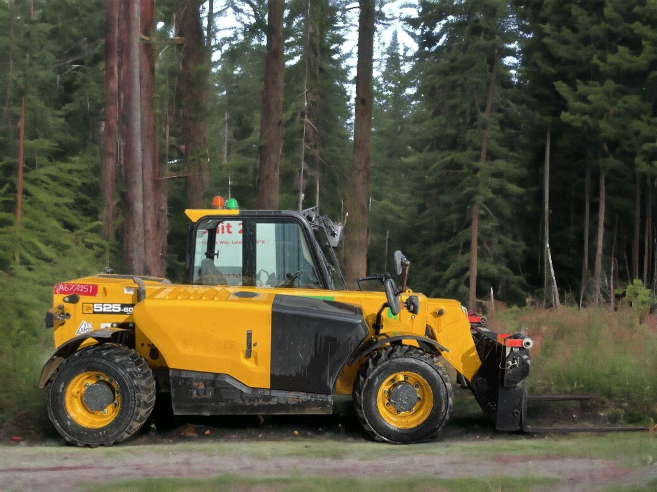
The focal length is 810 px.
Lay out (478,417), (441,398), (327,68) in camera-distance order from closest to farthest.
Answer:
(441,398) < (478,417) < (327,68)

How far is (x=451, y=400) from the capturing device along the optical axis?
777cm

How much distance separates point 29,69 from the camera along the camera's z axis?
21812 mm

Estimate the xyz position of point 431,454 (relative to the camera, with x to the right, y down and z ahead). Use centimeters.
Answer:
(91, 184, 716)

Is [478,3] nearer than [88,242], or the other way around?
[88,242]

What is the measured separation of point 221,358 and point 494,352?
269 cm

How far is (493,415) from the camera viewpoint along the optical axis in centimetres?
804

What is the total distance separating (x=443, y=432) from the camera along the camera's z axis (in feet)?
27.8

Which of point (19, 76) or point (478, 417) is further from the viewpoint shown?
point (19, 76)

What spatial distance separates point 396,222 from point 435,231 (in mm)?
7582

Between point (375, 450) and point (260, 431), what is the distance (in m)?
1.53

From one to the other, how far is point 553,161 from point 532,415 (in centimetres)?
2873

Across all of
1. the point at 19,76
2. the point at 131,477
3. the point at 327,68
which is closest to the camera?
the point at 131,477

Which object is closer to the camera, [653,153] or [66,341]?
[66,341]

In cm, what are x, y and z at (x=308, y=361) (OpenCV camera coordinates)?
(-19, 109, 767)

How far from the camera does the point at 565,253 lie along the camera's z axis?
1423 inches

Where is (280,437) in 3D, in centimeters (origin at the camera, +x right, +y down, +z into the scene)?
(-49, 193, 820)

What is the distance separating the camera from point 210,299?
780 cm

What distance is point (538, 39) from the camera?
3453cm

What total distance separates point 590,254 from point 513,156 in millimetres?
5378

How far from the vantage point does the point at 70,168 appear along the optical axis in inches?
741

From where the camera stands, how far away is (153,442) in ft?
26.1

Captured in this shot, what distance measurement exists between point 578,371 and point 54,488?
6376mm
